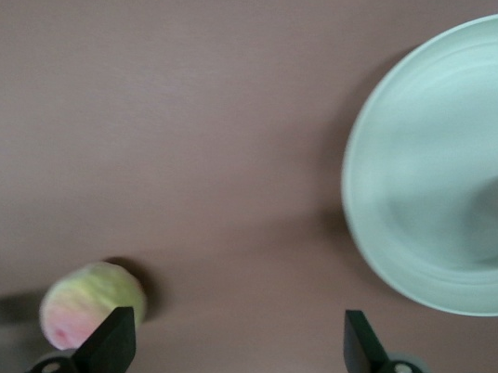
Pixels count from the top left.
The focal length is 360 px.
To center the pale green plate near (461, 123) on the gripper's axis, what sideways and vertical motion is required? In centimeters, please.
In the gripper's own frame, pointing the fingers straight at the pale green plate near (461, 123) calls for a shift of 16.2 cm right and 9.4 cm up.

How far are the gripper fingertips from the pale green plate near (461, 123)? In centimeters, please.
The fingertips are 22.3 cm from the pale green plate near (461, 123).

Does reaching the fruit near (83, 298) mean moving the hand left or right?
Left, judging by the image.

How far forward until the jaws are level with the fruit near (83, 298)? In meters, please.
Roughly 0.114 m.

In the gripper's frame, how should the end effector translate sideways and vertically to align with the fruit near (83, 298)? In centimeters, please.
The in-plane displacement from the gripper axis to the fruit near (83, 298) amounts to 13.2 cm left and 4.2 cm down.

